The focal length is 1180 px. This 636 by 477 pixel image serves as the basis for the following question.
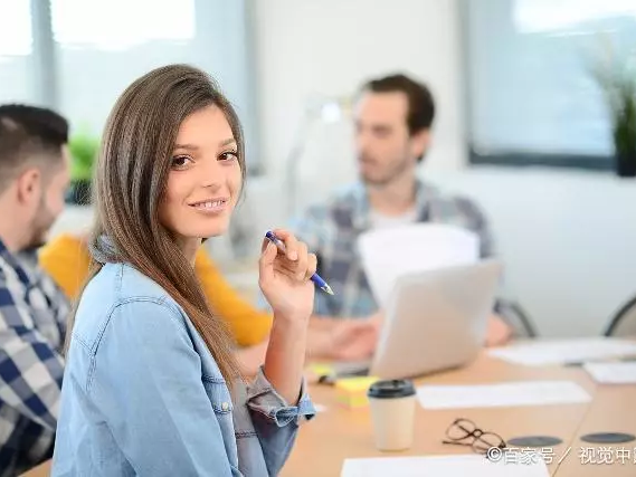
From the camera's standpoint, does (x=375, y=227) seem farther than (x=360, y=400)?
Yes

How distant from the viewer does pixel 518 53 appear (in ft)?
15.2

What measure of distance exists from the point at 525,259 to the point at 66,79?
204 cm

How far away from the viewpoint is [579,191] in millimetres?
4357

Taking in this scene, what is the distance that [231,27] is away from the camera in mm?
5327

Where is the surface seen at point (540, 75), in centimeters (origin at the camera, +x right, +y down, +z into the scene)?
(87, -63, 459)

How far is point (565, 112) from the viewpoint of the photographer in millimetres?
4536

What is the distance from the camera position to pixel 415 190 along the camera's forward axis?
13.4ft

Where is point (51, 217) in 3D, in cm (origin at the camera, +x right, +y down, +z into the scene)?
(-64, -5, 283)

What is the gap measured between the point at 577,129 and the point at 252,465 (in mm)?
2920

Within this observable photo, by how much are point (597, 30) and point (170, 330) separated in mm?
3096

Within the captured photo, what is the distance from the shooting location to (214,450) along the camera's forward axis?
65.2 inches

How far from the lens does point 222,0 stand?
533 cm

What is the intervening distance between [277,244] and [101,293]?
0.40 metres

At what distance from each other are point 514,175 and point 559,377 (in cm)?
183

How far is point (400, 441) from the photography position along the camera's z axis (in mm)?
2268

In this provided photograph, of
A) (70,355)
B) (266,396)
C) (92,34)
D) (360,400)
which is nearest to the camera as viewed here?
(70,355)

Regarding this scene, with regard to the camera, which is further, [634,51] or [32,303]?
[634,51]

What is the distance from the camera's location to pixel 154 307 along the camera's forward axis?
1.66 metres

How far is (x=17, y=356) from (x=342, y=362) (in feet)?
3.18

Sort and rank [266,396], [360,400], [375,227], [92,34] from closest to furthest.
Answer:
[266,396] < [360,400] < [375,227] < [92,34]

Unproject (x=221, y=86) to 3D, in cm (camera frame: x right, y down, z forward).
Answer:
(-16, -25, 190)

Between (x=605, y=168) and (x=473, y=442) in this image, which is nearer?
(x=473, y=442)
